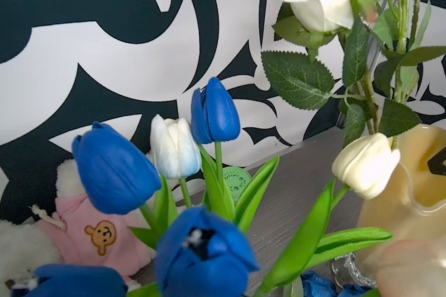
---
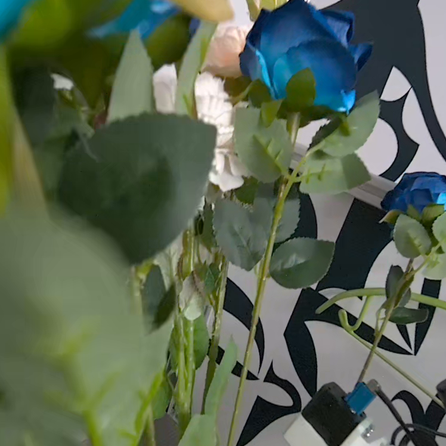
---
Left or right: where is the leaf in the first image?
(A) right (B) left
A
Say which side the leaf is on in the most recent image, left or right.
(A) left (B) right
B
